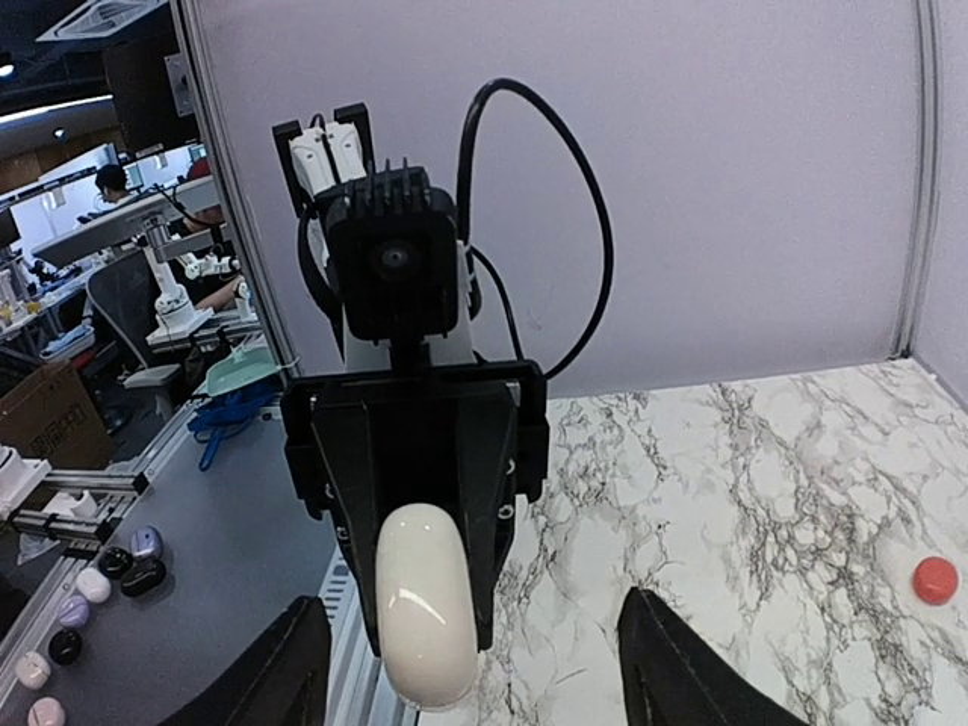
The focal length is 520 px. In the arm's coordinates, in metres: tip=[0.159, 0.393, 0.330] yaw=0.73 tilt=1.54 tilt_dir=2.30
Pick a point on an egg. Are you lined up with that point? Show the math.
Egg: pixel (427, 607)
Going straight down, the gripper lands at: (489, 669)
Error right in the picture ≈ -0.013 m
Error up in the picture ≈ 0.014 m
Picture right, in the arm's axes = (cos(yaw), sin(yaw)) = (cos(0.73), sin(0.73)) = (0.745, 0.667)
Picture up, in the arm's axes = (-sin(yaw), cos(yaw)) = (-0.667, 0.745)
Move = error right × picture right + error up × picture up = -0.013 × (0.745, 0.667) + 0.014 × (-0.667, 0.745) = (-0.019, 0.002) m
Target = tip + move = (0.159, 0.393) + (-0.019, 0.002) = (0.140, 0.395) m
Length of the move = √((-0.019)² + 0.002²) = 0.019 m
Lined up (within 0.02 m)? 0.019 < 0.02, so yes
